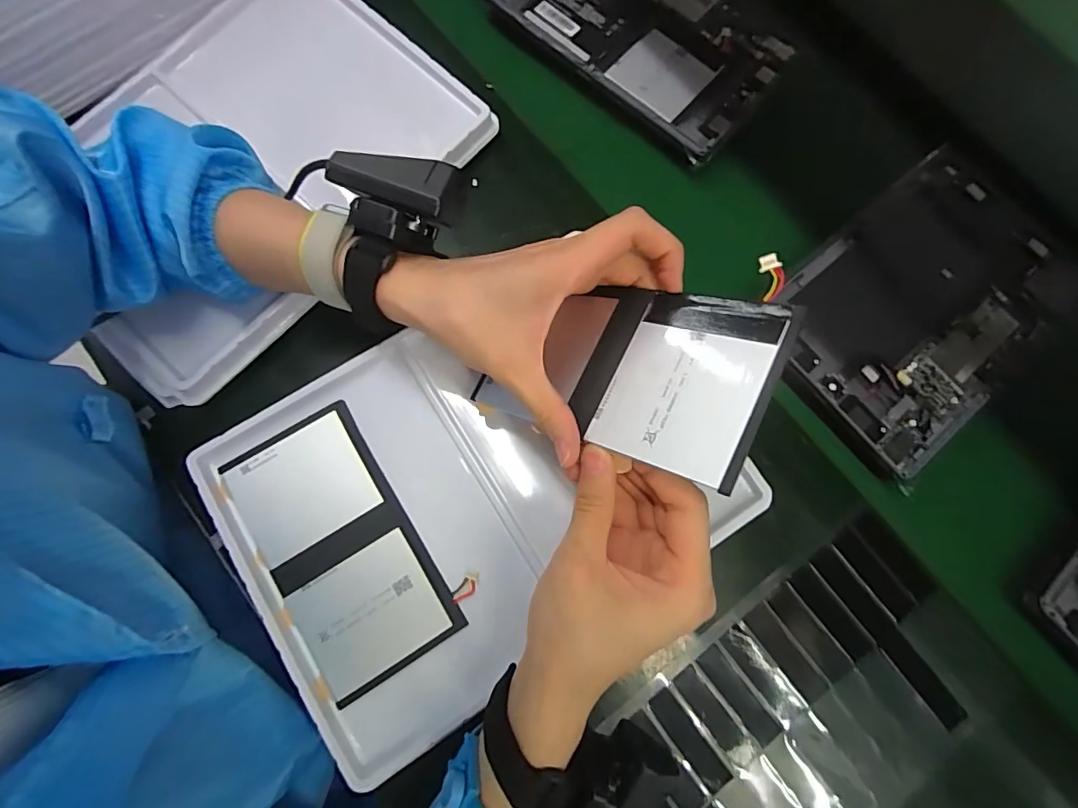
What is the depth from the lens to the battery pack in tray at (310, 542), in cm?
32.1
